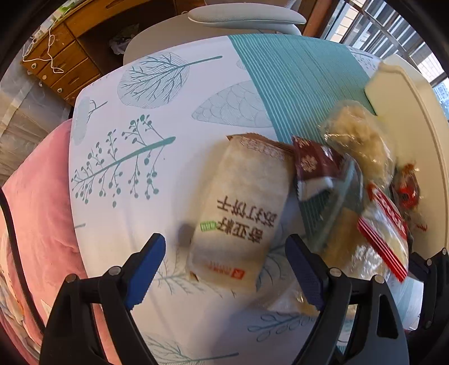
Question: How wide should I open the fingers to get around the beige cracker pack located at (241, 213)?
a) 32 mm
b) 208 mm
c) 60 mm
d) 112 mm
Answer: c) 60 mm

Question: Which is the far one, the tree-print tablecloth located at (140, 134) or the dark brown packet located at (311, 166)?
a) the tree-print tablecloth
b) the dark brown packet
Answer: a) the tree-print tablecloth

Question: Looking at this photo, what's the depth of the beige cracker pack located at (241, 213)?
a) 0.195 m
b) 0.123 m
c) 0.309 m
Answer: b) 0.123 m

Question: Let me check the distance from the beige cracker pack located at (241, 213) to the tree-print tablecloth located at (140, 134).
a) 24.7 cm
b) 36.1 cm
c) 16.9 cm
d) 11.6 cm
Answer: d) 11.6 cm

